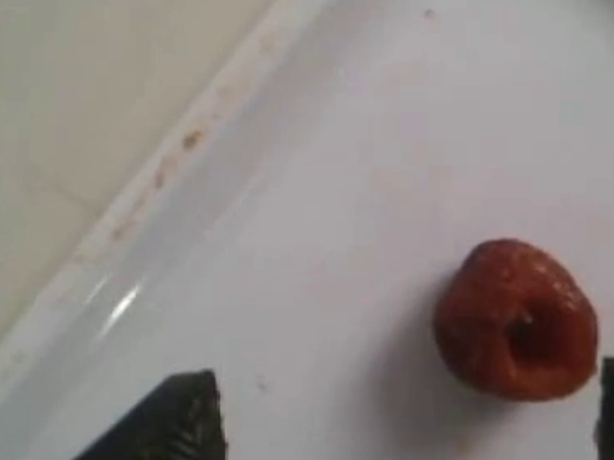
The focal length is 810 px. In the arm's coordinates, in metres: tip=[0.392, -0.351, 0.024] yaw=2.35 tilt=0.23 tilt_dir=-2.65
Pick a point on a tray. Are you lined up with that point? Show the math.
Tray: pixel (530, 47)
Where the gripper would land: (393, 346)
Offset right in the picture ~ 0.025 m
Offset up in the picture ~ 0.057 m
Picture right, in the arm's axes = (cos(yaw), sin(yaw)) = (cos(2.35), sin(2.35)) = (-0.703, 0.711)
Picture up, in the arm's axes = (-sin(yaw), cos(yaw)) = (-0.711, -0.703)
Move = offset right * picture right + offset up * picture up = 0.025 * (-0.703, 0.711) + 0.057 * (-0.711, -0.703) = (-0.058, -0.022) m
Goal = tip + move = (0.392, -0.351) + (-0.058, -0.022) = (0.334, -0.373) m
Distance to move = sqrt((-0.058)**2 + (-0.022)**2) = 0.062 m
Lined up (within 0.02 m)? 0.062 >= 0.02, so no
